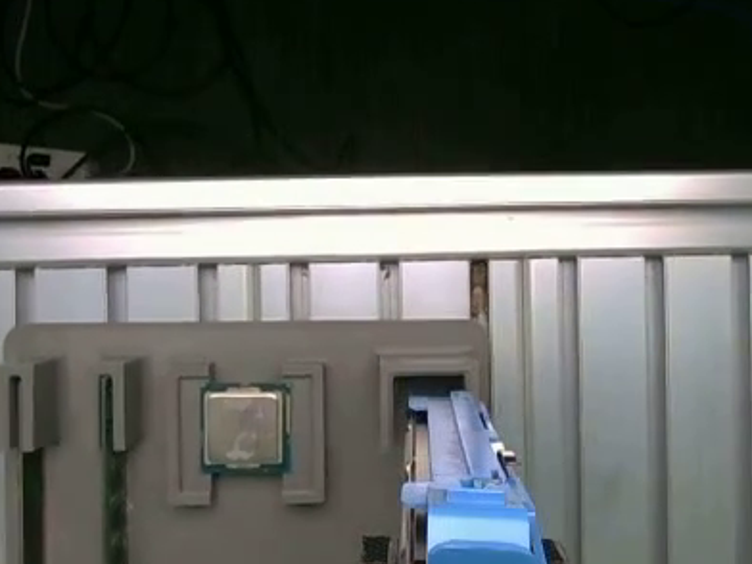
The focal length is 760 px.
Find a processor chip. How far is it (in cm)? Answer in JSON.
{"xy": [242, 415], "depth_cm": 31.4}
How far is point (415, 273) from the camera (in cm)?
33.9
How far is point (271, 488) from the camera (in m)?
0.326
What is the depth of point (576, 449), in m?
0.343
